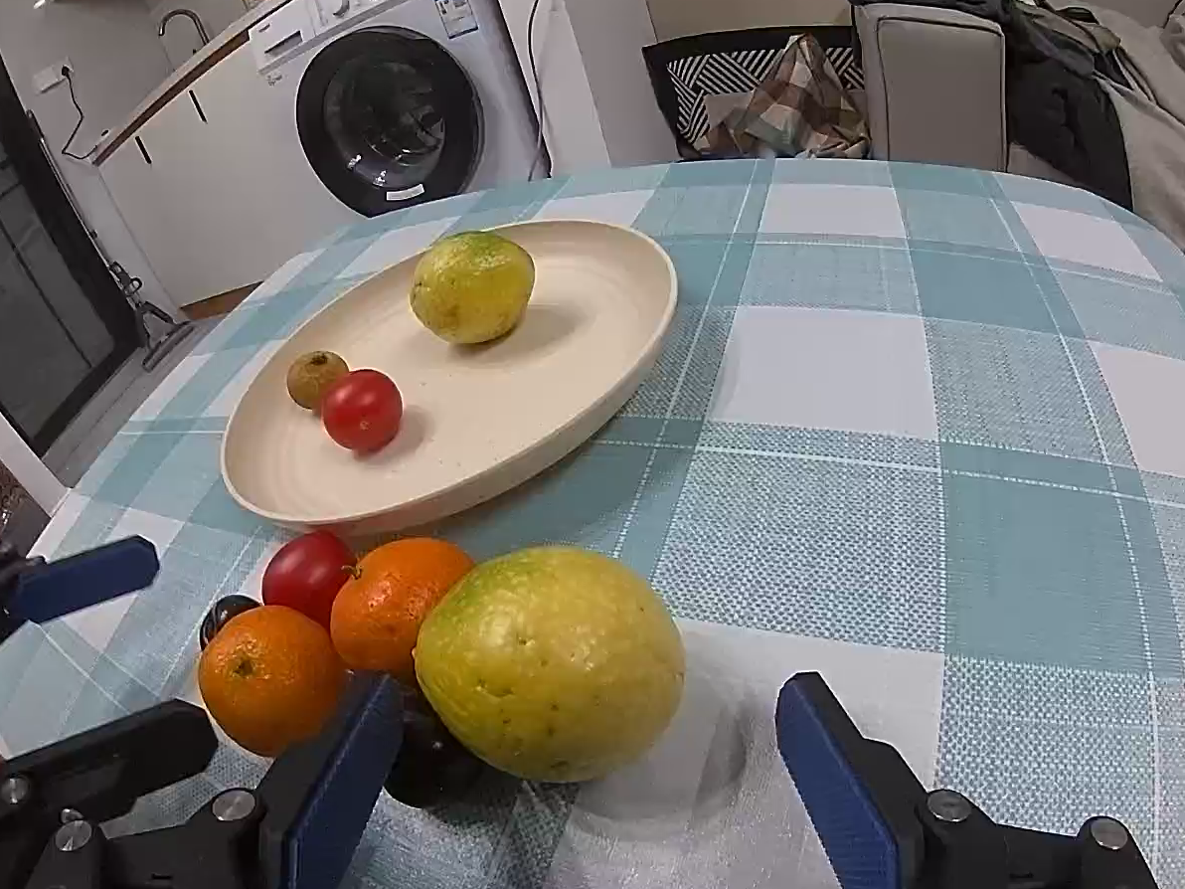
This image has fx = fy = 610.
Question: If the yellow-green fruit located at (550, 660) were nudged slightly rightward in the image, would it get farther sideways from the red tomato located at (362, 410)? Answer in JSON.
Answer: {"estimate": "yes"}

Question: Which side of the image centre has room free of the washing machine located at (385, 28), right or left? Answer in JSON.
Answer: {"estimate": "right"}

